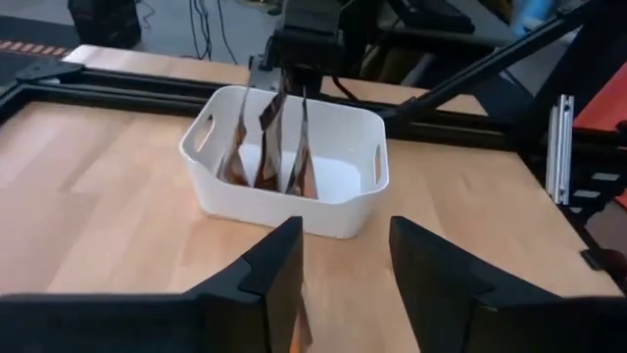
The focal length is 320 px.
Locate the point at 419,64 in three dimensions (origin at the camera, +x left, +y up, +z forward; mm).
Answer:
(-392, 437, 1196)

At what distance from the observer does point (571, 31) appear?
0.387 meters

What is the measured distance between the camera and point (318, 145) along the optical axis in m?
0.417

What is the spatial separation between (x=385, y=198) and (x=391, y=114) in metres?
0.140

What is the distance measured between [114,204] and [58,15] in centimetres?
306.9

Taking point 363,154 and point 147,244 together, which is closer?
point 147,244

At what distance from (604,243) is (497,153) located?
0.179 m

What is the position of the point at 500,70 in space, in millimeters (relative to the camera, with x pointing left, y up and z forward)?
(-241, 143, 411)

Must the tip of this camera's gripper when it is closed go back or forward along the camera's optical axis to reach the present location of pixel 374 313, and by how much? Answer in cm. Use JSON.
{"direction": "forward", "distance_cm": 17.3}

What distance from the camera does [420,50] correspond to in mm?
723

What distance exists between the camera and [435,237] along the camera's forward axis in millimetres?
87

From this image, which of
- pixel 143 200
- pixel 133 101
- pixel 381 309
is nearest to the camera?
pixel 381 309

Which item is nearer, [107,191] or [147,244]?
[147,244]

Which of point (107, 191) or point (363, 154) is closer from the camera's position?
point (107, 191)

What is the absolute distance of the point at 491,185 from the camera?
438mm

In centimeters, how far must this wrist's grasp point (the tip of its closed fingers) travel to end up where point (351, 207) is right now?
18.7

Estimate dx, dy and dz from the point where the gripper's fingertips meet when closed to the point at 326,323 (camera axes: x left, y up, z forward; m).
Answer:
(0.001, -0.103, 0.161)

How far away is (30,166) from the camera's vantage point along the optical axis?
343 millimetres

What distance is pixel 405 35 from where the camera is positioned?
693 mm

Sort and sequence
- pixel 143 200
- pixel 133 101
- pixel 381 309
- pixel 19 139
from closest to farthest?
1. pixel 381 309
2. pixel 143 200
3. pixel 19 139
4. pixel 133 101

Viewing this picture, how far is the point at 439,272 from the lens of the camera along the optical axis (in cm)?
7.0

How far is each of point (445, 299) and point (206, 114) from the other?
323 millimetres

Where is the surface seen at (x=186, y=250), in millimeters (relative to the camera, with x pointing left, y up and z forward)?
(122, -67, 299)

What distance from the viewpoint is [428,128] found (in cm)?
48.6

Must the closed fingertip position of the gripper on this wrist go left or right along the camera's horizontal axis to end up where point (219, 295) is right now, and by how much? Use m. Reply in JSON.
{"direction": "left", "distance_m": 0.027}

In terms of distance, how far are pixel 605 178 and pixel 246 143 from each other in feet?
1.964

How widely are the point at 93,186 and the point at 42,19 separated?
2.984 meters
